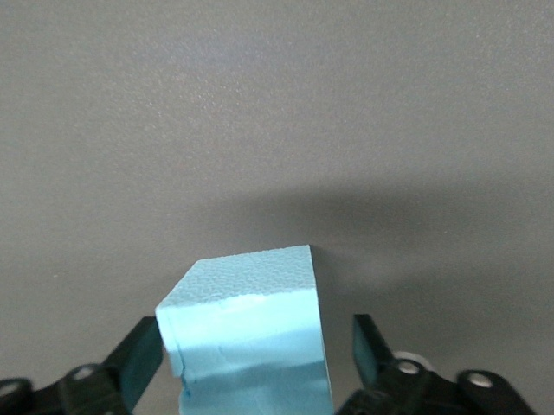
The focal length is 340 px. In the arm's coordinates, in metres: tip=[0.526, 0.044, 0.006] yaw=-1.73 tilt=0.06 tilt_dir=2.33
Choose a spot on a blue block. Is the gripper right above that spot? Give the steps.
Blue block: at (239, 322)
Going straight down, the gripper lands at: (258, 337)
Offset right in the image ~ -0.002 m
Offset up in the image ~ 0.031 m
Image right, in the arm's axes = (cos(yaw), sin(yaw)) = (cos(-1.73), sin(-1.73)) = (-0.159, -0.987)
Image up, in the arm's axes = (-sin(yaw), cos(yaw)) = (0.987, -0.159)
Move = offset right * image right + offset up * image up = -0.002 * (-0.159, -0.987) + 0.031 * (0.987, -0.159) = (0.031, -0.003) m
New position = tip + move = (0.526, 0.044) + (0.031, -0.003) = (0.557, 0.041) m
Length of the move = sqrt(0.031**2 + (-0.003)**2) = 0.031 m
Lined up (within 0.02 m)? 0.031 >= 0.02, so no
